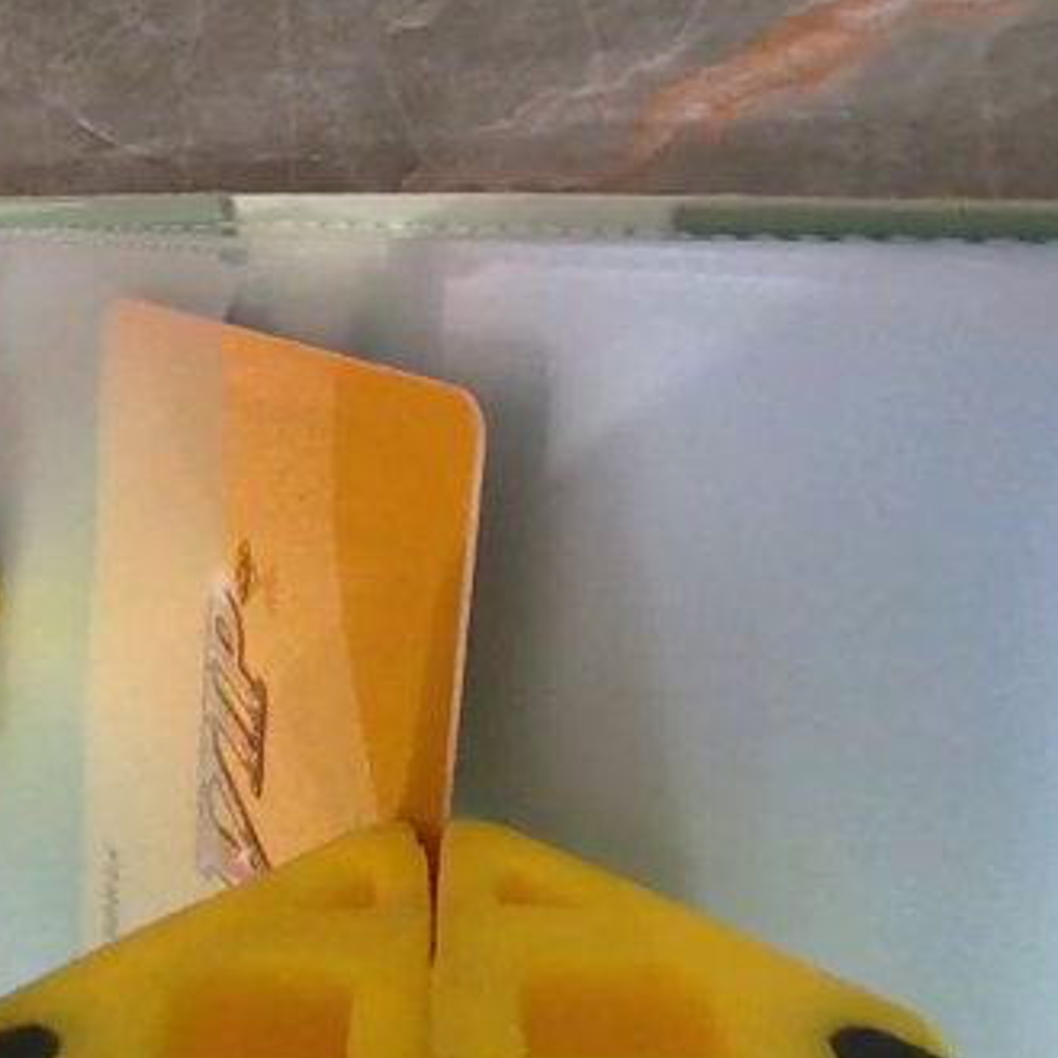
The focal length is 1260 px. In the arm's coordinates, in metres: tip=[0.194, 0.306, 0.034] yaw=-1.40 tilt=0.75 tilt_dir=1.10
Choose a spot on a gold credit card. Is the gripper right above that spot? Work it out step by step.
Gold credit card: at (316, 590)
Spot straight below the gripper: (556, 828)
Gap right in the image ≈ -0.017 m
Gap up in the image ≈ 0.020 m
Image right, in the arm's axes = (cos(yaw), sin(yaw)) = (cos(-1.40), sin(-1.40)) = (0.170, -0.985)
Image up, in the arm's axes = (-sin(yaw), cos(yaw)) = (0.985, 0.170)
Move = gap right · image right + gap up · image up = -0.017 · (0.170, -0.985) + 0.020 · (0.985, 0.170) = (0.017, 0.020) m
Goal = tip + move = (0.194, 0.306) + (0.017, 0.020) = (0.211, 0.326) m
Length of the move = √(0.017² + 0.020²) = 0.026 m
Lined up (within 0.02 m)? 0.026 ≥ 0.02, so no
